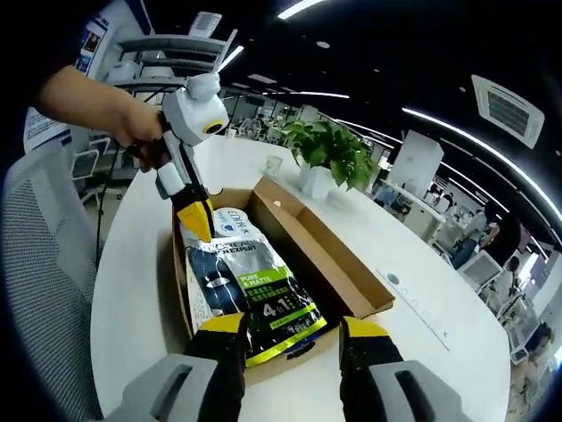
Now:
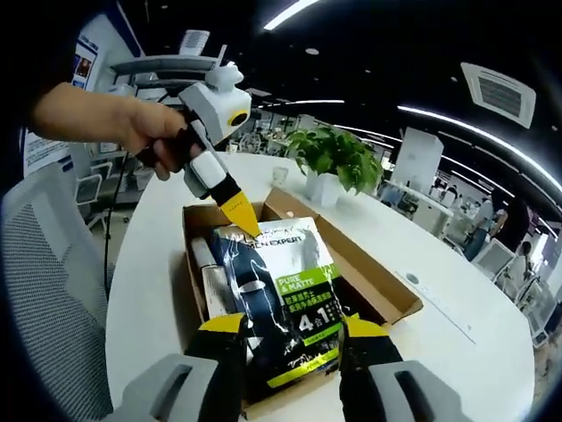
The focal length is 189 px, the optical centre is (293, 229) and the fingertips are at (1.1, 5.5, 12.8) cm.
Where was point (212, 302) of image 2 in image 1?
[192, 282]
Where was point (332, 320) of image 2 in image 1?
[292, 308]
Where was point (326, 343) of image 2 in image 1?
[292, 327]
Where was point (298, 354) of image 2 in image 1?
[266, 336]
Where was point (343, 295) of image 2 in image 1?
[314, 289]
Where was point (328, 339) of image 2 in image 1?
[292, 323]
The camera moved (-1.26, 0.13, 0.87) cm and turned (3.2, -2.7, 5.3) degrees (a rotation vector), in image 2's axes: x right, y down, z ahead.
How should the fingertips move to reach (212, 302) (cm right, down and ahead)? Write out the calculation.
Same point in image 1: (192, 282)
Lens distortion: too large to triangulate
Depth ≈ 16.1 cm
Right of the camera ≈ -7.8 cm
Down from the camera ≈ 7.1 cm
From the fingertips = (right, down, depth) - fingertips = (-7.8, 7.1, 16.1) - (1.1, 5.5, 12.8) = (-8.9, 1.6, 3.3) cm
Between the fingers? no
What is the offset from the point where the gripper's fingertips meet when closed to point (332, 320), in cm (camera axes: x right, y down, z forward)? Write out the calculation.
Same point in image 1: (292, 308)
Lens distortion: too large to triangulate
Depth ≈ 16.3 cm
Right of the camera ≈ 3.7 cm
Down from the camera ≈ 8.8 cm
From the fingertips = (right, down, depth) - fingertips = (3.7, 8.8, 16.3) - (1.1, 5.5, 12.8) = (2.6, 3.3, 3.5) cm
Between the fingers? no
